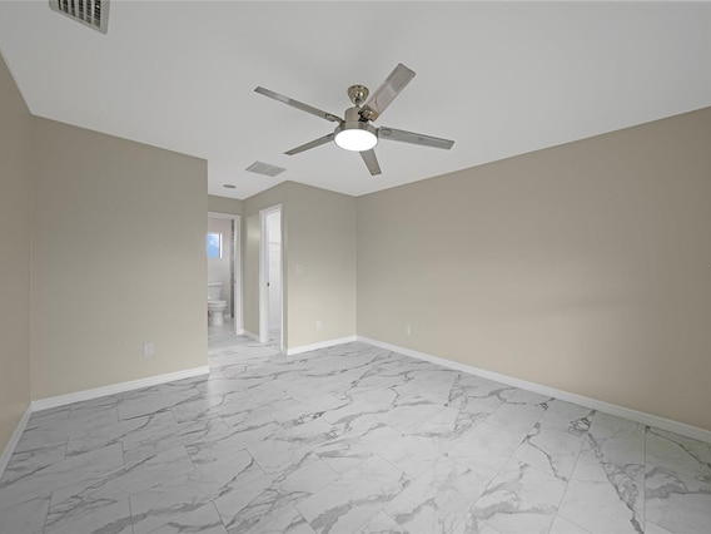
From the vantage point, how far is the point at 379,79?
1938mm

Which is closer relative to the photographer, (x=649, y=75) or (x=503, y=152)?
(x=649, y=75)

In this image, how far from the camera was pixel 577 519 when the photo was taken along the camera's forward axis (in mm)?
1491

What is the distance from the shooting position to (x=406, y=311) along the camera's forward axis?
432cm

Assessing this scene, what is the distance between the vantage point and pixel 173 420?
96.1 inches

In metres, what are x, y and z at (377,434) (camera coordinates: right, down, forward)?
(0.16, 1.24, 2.26)

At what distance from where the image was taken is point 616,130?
8.37 feet

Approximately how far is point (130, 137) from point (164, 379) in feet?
7.91

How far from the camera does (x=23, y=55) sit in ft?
5.86

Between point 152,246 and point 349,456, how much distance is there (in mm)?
2743

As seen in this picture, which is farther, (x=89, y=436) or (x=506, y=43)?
(x=89, y=436)

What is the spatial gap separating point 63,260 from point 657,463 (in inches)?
185

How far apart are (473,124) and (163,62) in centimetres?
224

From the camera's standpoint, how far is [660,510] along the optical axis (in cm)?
155

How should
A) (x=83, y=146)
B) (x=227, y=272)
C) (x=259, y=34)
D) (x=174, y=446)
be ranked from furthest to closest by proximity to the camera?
(x=227, y=272) → (x=83, y=146) → (x=174, y=446) → (x=259, y=34)

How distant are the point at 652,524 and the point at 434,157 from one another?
308 cm

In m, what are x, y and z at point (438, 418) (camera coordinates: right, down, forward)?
(0.69, 1.25, 2.51)

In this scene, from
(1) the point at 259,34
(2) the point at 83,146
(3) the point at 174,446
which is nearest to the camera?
(1) the point at 259,34

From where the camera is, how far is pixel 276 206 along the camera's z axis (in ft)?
14.8

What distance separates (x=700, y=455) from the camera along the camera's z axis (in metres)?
1.99

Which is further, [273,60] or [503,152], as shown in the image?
[503,152]

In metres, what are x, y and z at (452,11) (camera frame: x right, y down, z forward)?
(0.46, -1.20, 1.43)

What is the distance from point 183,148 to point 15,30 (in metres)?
1.56
